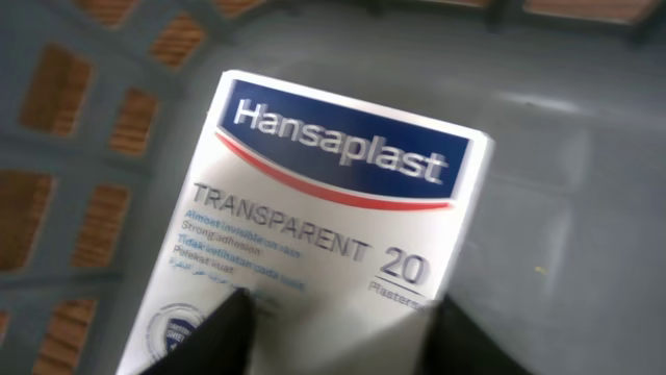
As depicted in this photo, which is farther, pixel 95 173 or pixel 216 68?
pixel 216 68

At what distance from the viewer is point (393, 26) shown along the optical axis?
0.110 meters

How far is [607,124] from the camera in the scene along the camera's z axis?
0.099 metres

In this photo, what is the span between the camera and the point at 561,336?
3.77 inches

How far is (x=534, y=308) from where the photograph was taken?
98 millimetres

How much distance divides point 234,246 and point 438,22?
9.5 centimetres

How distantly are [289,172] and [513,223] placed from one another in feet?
0.228

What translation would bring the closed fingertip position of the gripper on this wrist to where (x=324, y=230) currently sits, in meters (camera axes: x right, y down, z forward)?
(-0.002, -0.022, 0.002)

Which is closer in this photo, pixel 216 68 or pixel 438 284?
pixel 438 284

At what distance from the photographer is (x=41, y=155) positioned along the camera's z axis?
87mm

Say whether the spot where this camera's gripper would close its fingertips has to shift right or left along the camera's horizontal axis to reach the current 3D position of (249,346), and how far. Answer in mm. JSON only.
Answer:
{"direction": "left", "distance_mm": 19}

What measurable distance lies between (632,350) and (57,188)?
0.541 feet

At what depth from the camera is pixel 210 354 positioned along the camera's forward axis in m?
0.062

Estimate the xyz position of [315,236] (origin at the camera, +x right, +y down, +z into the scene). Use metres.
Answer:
(-0.005, 0.014, 0.098)

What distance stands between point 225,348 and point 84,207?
68 millimetres

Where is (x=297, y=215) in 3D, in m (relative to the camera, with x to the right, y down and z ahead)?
(-0.011, 0.008, 0.099)

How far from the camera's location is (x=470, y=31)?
104 mm

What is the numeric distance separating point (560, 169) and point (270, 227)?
8.9 centimetres

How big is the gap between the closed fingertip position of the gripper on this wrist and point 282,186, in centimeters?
3.7

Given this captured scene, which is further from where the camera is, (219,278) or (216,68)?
(216,68)

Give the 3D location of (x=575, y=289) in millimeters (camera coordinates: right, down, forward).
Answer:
(70, 29, 97)

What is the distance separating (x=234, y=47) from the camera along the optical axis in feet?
0.404

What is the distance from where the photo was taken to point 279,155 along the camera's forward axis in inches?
3.96

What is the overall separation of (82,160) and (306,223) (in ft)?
0.221
